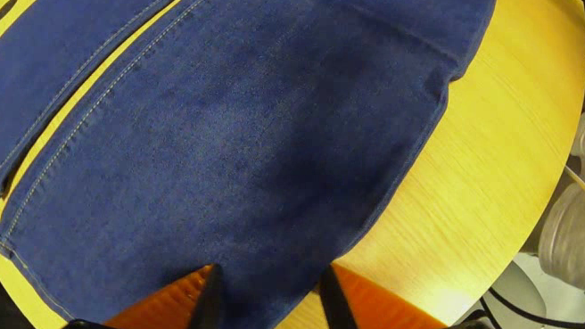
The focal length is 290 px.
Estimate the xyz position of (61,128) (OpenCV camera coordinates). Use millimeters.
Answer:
(-160, -27, 150)

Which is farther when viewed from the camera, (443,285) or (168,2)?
(168,2)

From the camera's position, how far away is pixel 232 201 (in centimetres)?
13.9

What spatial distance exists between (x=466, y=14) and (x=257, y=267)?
9.39 inches

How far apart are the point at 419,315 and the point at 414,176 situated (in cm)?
8.3

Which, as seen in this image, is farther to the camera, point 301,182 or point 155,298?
point 301,182

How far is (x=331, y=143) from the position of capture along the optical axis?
143 mm

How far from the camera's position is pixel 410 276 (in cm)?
13.6

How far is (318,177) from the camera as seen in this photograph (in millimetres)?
141

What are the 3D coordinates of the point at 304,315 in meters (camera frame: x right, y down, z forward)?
(0.008, 0.092, 0.133)

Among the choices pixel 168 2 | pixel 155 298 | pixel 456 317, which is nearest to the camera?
pixel 155 298

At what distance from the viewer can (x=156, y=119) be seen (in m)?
0.15

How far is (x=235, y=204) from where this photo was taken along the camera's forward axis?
0.14m

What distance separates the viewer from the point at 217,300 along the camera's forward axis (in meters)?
0.12

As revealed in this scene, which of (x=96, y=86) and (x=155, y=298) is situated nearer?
(x=155, y=298)

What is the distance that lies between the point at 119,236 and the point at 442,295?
0.623ft

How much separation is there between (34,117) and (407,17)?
0.28m

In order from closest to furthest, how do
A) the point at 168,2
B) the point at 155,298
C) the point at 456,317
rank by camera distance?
the point at 155,298
the point at 456,317
the point at 168,2

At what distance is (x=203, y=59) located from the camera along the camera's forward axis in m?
0.15

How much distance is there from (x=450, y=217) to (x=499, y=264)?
0.06 m

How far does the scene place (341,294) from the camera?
0.11 m

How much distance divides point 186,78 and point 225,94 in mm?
28

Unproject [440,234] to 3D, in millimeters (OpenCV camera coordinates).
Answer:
(83, 45, 139)
